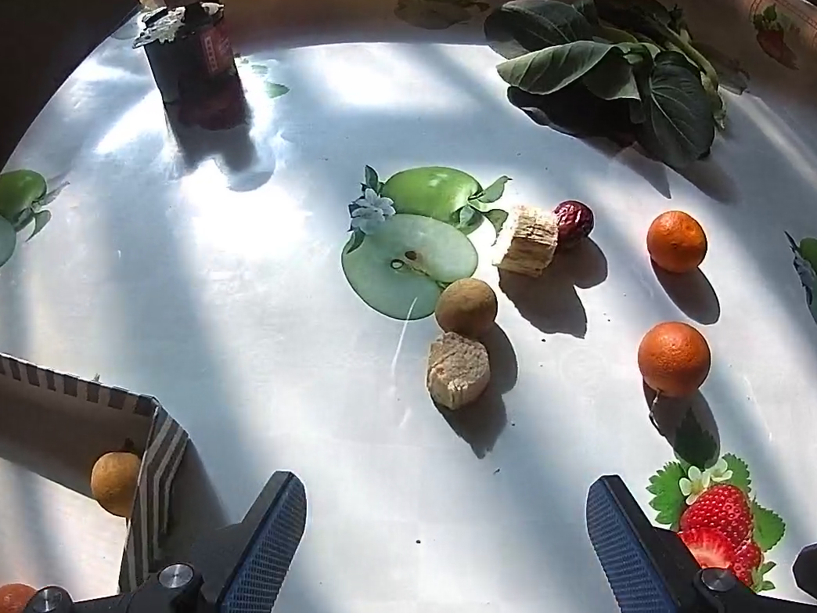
Input: After img = np.fliplr(img), which side of the dark jar is the round brown fruit near (465,306) on, left or right?
Output: Left.
Input: Cutting the photo along a vertical line between the dark red date and the dark jar, which half, right or left, would the dark red date end up in?
Output: Right.
